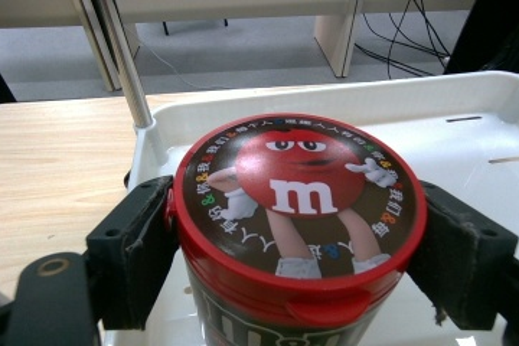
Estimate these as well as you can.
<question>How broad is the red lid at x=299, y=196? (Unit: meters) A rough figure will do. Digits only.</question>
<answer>0.06</answer>
